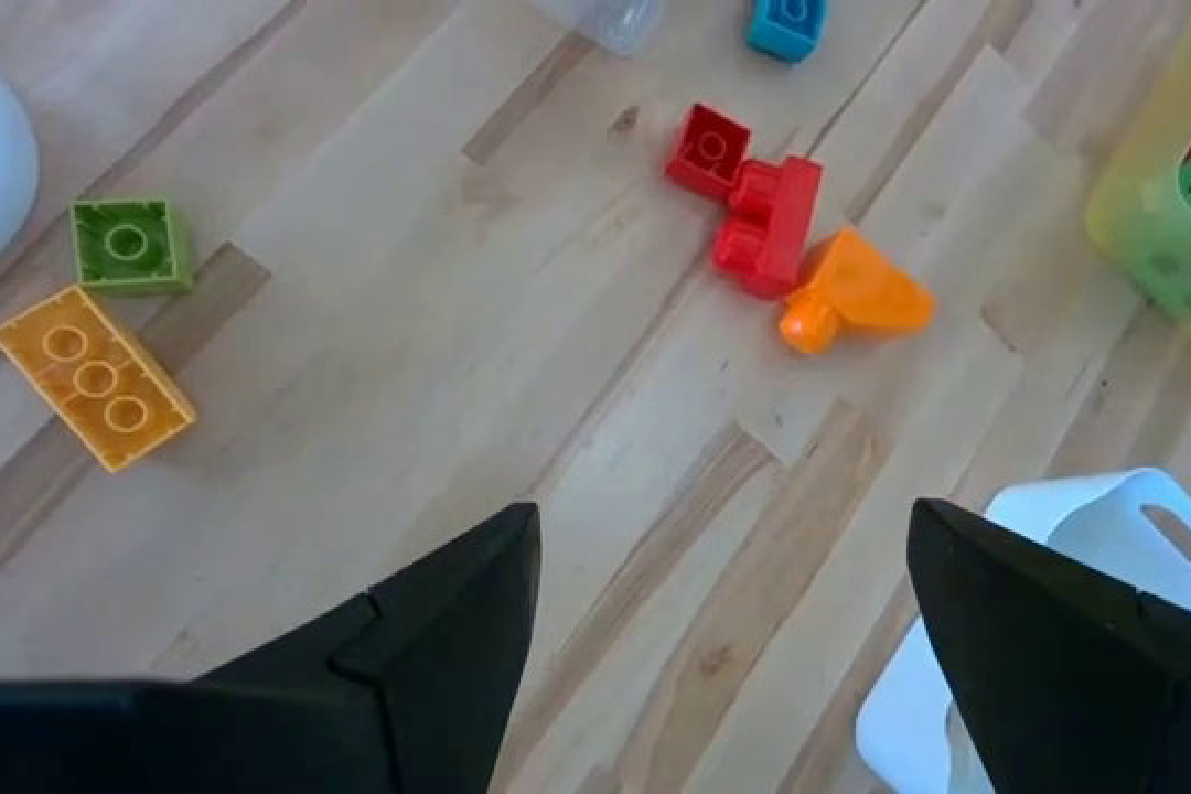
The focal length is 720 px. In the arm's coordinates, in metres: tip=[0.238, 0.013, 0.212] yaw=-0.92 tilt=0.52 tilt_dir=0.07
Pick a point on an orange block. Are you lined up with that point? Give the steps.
Orange block: at (98, 378)
Where the gripper would land: (541, 485)
Offset right in the picture ≈ -0.166 m
Offset up in the picture ≈ 0.042 m
Picture right, in the arm's axes = (cos(yaw), sin(yaw)) = (cos(-0.92), sin(-0.92)) = (0.606, -0.796)
Picture up, in the arm's axes = (-sin(yaw), cos(yaw)) = (0.796, 0.606)
Move = offset right · picture right + offset up · picture up = -0.166 · (0.606, -0.796) + 0.042 · (0.796, 0.606) = (-0.067, 0.158) m
Goal = tip + move = (0.238, 0.013) + (-0.067, 0.158) = (0.171, 0.171) m
Distance to move = √((-0.067)² + 0.158²) = 0.172 m
Lined up (within 0.02 m)? 0.172 ≥ 0.02, so no
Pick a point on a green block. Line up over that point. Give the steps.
Green block: at (126, 232)
Where the gripper would land: (541, 485)
Offset right in the picture ≈ -0.159 m
Offset up in the picture ≈ 0.098 m
Picture right, in the arm's axes = (cos(yaw), sin(yaw)) = (cos(-0.92), sin(-0.92)) = (0.606, -0.796)
Picture up, in the arm's axes = (-sin(yaw), cos(yaw)) = (0.796, 0.606)
Move = offset right · picture right + offset up · picture up = -0.159 · (0.606, -0.796) + 0.098 · (0.796, 0.606) = (-0.018, 0.186) m
Goal = tip + move = (0.238, 0.013) + (-0.018, 0.186) = (0.220, 0.199) m
Distance to move = √((-0.018)² + 0.186²) = 0.187 m
Already lined up (within 0.02 m)? 0.187 ≥ 0.02, so no
